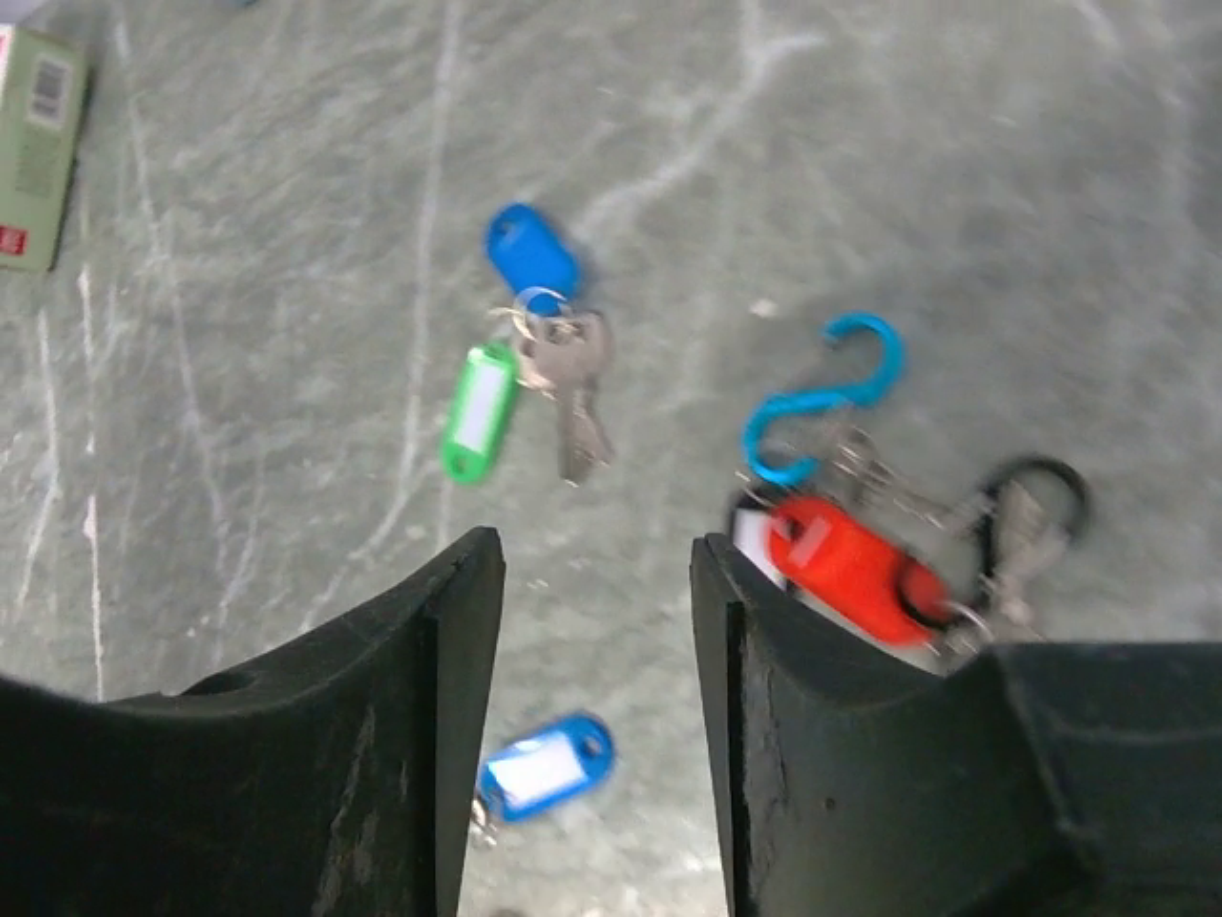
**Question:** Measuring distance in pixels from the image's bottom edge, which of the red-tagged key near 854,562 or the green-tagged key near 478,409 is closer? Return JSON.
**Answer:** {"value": "the red-tagged key"}

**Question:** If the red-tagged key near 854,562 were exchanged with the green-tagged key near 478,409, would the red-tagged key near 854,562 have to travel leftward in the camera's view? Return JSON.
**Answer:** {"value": "yes"}

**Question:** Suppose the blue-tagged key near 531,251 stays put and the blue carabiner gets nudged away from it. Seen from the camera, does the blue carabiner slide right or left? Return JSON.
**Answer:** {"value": "right"}

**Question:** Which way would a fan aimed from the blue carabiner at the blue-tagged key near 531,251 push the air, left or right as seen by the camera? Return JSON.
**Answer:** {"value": "left"}

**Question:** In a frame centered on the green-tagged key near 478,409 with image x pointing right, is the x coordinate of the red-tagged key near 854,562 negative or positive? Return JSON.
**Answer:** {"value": "positive"}

